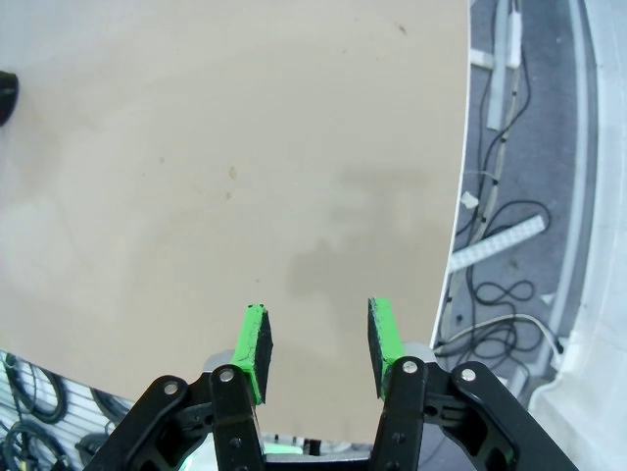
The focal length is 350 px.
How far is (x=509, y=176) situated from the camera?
3.792 feet

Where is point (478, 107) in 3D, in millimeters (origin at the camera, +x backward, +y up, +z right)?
(-1125, 486, 593)

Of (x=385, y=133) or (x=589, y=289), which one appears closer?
(x=385, y=133)

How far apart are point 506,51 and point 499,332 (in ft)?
3.57

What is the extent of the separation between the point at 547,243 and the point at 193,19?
4.517 feet

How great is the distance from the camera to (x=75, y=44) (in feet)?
1.05

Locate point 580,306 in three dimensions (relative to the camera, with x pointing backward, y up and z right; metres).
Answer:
(-1.157, -0.264, 1.097)

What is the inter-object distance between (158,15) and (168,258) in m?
0.28

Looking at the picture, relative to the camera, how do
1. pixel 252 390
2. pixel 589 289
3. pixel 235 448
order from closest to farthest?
pixel 235 448, pixel 252 390, pixel 589 289

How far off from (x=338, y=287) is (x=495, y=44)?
4.145ft

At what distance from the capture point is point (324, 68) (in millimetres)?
322

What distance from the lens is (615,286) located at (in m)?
0.95

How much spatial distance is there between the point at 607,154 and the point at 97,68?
157.5 cm

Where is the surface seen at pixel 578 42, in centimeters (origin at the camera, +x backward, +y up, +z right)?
(-104.4, 86.1, 114.2)

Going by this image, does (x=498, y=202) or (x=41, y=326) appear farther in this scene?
(x=498, y=202)

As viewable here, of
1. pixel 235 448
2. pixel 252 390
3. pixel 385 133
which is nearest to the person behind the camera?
pixel 235 448

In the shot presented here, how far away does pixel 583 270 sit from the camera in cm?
116.8

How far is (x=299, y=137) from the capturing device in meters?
0.33

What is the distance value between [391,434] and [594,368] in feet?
4.70

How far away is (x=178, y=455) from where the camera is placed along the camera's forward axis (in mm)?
95

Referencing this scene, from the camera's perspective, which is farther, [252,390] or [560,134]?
[560,134]

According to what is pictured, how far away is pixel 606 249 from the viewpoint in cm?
102.6

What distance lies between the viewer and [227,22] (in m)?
0.32
